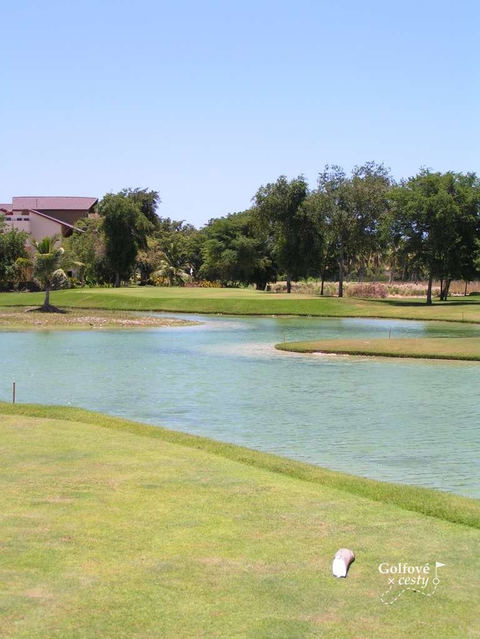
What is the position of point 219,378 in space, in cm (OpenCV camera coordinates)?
(-69, 195, 2714)

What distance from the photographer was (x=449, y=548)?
28.0 ft

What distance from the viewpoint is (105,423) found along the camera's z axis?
16.7 metres

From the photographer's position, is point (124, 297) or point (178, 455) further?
point (124, 297)

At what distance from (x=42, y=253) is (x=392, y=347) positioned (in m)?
32.6

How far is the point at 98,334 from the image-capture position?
47.0m

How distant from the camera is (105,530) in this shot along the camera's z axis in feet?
28.9

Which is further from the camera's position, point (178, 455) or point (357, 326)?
point (357, 326)

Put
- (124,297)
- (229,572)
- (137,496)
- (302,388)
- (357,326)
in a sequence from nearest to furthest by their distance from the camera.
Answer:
1. (229,572)
2. (137,496)
3. (302,388)
4. (357,326)
5. (124,297)

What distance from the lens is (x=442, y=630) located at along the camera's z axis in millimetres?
6496

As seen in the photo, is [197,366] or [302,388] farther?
[197,366]

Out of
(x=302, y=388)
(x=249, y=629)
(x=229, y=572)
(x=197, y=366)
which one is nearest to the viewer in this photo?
(x=249, y=629)

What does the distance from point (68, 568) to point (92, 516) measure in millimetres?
1676

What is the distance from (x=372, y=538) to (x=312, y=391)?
606 inches

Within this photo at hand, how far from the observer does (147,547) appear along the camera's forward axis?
27.3 feet

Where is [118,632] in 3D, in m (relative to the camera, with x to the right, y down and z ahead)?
(-0.93, 2.41, 6.33)

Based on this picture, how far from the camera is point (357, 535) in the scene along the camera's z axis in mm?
8859

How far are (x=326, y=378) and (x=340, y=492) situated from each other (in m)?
16.4

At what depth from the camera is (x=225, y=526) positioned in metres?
9.10

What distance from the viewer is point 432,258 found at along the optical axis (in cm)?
7544

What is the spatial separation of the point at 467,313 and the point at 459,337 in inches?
778

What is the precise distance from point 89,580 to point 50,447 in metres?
6.23

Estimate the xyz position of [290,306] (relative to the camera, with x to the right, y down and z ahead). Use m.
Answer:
(4.15, -1.06, 68.00)
